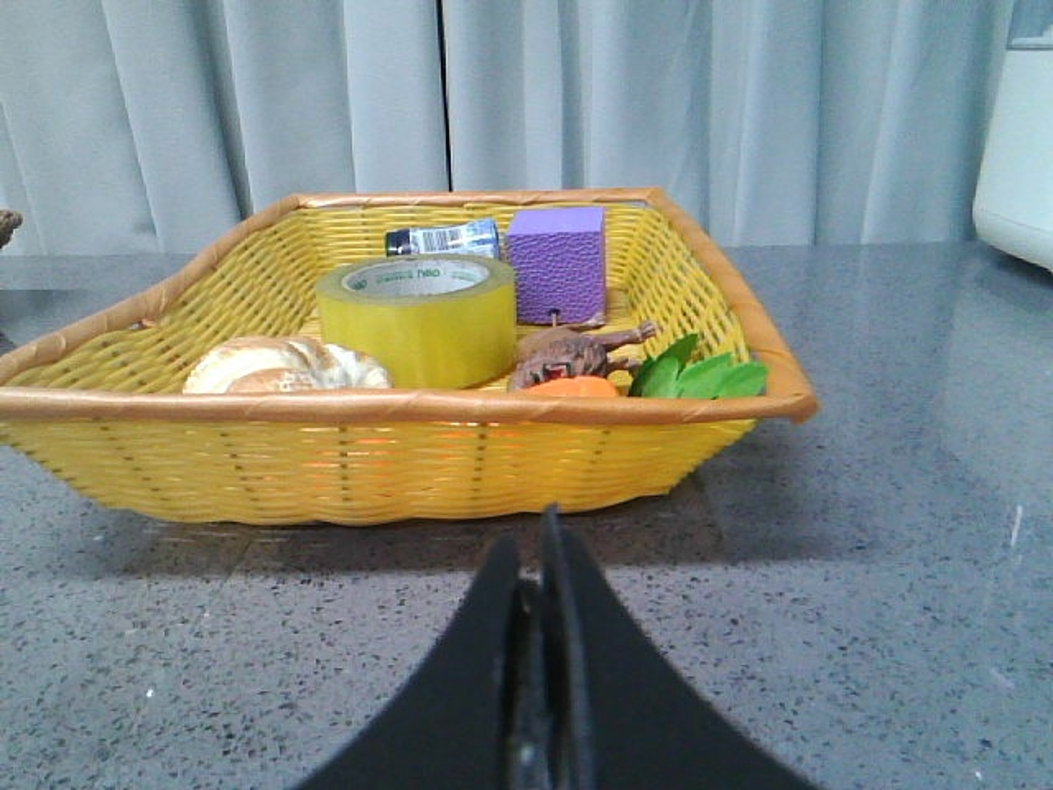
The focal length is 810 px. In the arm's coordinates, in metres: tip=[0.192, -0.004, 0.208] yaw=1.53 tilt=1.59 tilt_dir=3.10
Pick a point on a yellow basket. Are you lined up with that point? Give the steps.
Yellow basket: at (397, 453)
Where the gripper would land, going straight down: below the image
Offset right in the image ≈ -0.047 m
Offset up in the image ≈ 0.145 m
Image right, in the arm's axes = (cos(yaw), sin(yaw)) = (cos(1.53), sin(1.53)) = (0.041, 0.999)
Image up, in the arm's axes = (-sin(yaw), cos(yaw)) = (-0.999, 0.041)
Move = offset right * image right + offset up * image up = -0.047 * (0.041, 0.999) + 0.145 * (-0.999, 0.041) = (-0.147, -0.041) m
Goal = tip + move = (0.192, -0.004) + (-0.147, -0.041) = (0.045, -0.045) m
Distance to move = sqrt((-0.147)^2 + (-0.041)^2) = 0.153 m
Lined up (within 0.02 m)? 0.153 >= 0.02, so no
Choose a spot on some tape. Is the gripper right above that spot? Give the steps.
Tape: at (415, 318)
Where the gripper would land, going straight down: below the image
Offset right in the image ≈ -0.059 m
Offset up in the image ≈ 0.293 m
Image right, in the arm's axes = (cos(yaw), sin(yaw)) = (cos(1.53), sin(1.53)) = (0.041, 0.999)
Image up, in the arm's axes = (-sin(yaw), cos(yaw)) = (-0.999, 0.041)
Move = offset right * image right + offset up * image up = -0.059 * (0.041, 0.999) + 0.293 * (-0.999, 0.041) = (-0.295, -0.047) m
Goal = tip + move = (0.192, -0.004) + (-0.295, -0.047) = (-0.103, -0.051) m
Distance to move = sqrt((-0.295)^2 + (-0.047)^2) = 0.299 m
Lined up (within 0.02 m)? 0.299 >= 0.02, so no
